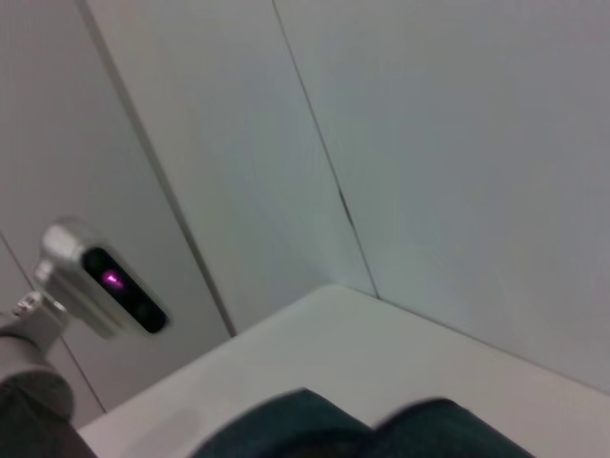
Guess how far the pink light is from the lens. In centimeters, please. Leave out the unit. (Use "none" if it's out of view.)
Answer:
38.2
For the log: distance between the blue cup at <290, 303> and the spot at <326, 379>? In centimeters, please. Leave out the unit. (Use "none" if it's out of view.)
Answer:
none
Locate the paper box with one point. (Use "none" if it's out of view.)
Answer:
none
